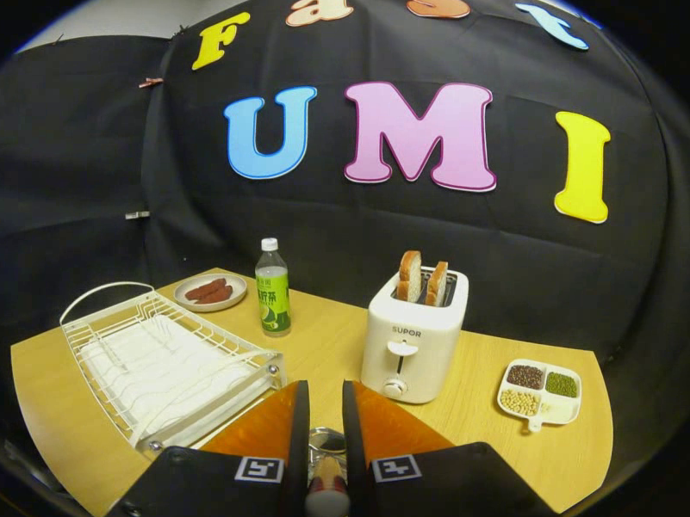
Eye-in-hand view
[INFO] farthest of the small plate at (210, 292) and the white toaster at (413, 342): the small plate
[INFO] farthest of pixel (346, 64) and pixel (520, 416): pixel (346, 64)
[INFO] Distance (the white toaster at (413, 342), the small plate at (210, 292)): 55 cm
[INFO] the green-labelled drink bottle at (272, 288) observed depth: 49 cm
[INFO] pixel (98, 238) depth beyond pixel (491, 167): 24 cm
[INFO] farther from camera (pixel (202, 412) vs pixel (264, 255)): pixel (264, 255)
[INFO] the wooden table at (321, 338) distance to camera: 53 cm
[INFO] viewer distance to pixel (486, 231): 56 cm
